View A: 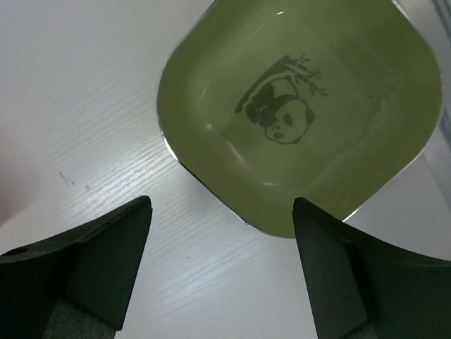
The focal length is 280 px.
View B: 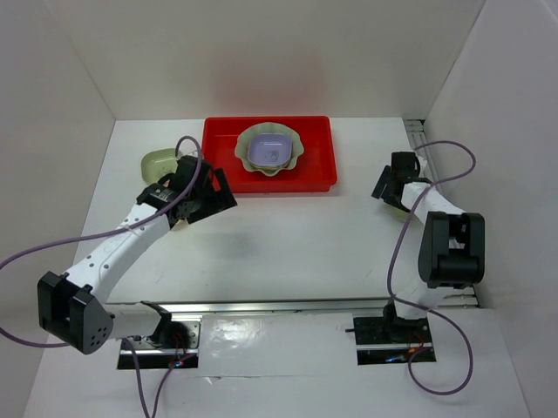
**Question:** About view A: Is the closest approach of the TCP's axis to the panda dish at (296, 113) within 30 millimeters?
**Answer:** nope

